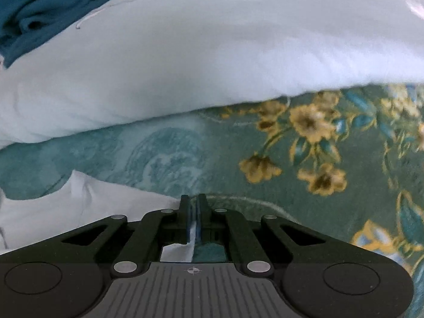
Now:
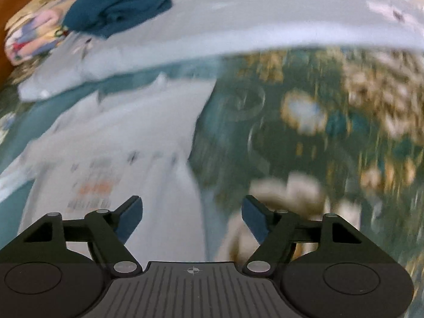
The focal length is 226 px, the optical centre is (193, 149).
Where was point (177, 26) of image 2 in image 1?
[115, 35]
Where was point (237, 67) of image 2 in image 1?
[248, 144]
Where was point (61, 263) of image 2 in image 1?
on the gripper
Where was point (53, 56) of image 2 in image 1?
out of view
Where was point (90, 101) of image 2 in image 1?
out of view
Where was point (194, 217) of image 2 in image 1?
out of view
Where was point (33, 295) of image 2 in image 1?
on the gripper
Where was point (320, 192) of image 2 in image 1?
out of view
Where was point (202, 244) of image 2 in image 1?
out of view
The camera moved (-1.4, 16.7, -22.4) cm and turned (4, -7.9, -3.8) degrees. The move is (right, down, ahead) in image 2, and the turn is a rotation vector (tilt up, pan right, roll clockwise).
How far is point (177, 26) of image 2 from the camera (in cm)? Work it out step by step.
Match in image 1: (115, 35)
Lens distortion: too large to triangulate
Depth ≈ 47.9 cm
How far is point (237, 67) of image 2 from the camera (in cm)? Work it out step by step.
Match in image 1: (248, 144)
Lens distortion: too large to triangulate
Depth ≈ 39.6 cm
